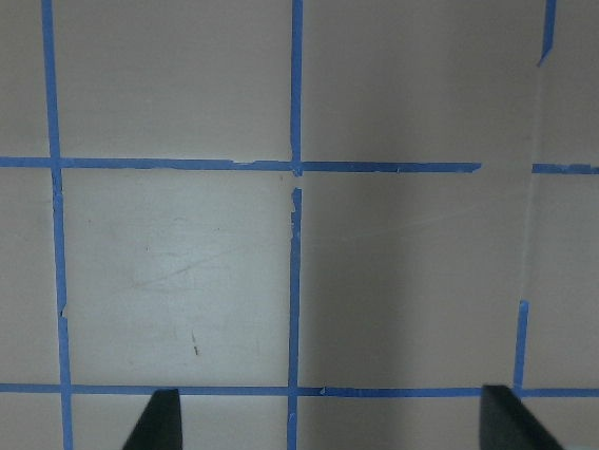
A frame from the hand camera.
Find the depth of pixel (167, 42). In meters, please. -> 0.466 meters
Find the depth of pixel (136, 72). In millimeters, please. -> 470 millimeters
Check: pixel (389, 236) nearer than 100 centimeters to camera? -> yes
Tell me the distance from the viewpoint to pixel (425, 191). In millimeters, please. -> 495 millimeters
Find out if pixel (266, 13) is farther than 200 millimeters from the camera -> yes
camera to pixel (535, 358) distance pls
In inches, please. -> 20.7 inches
